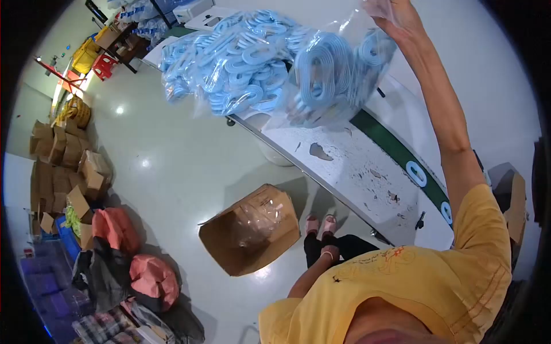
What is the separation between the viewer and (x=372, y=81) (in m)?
0.291

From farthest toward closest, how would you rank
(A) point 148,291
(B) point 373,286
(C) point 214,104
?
(A) point 148,291, (C) point 214,104, (B) point 373,286

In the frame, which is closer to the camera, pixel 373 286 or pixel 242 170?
pixel 373 286

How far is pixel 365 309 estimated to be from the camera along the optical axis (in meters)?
0.143

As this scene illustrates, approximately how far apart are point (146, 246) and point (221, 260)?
964mm

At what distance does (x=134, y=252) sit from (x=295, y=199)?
159.9 centimetres

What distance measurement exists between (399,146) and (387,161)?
0.731 feet

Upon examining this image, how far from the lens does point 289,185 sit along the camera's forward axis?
1337 mm

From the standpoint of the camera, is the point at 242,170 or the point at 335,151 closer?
the point at 335,151

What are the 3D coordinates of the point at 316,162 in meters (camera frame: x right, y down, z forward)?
(0.117, -0.056, 0.502)

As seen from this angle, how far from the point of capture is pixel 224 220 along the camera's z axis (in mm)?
1259

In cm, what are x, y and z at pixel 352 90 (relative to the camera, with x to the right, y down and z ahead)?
(14.4, -17.1, 27.8)

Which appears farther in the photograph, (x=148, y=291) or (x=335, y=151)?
(x=148, y=291)

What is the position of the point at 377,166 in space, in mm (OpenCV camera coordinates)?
(323, -48, 493)

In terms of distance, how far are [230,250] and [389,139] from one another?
110.8cm

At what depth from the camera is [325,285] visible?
247mm

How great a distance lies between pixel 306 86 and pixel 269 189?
3.622 ft

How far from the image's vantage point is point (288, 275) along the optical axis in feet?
4.323

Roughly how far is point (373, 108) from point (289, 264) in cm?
121.4

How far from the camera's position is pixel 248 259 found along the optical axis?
103.9 cm

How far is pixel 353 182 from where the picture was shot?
490 millimetres

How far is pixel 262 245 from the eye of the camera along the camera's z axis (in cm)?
119.1

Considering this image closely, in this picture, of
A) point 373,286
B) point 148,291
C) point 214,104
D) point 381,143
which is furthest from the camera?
point 148,291
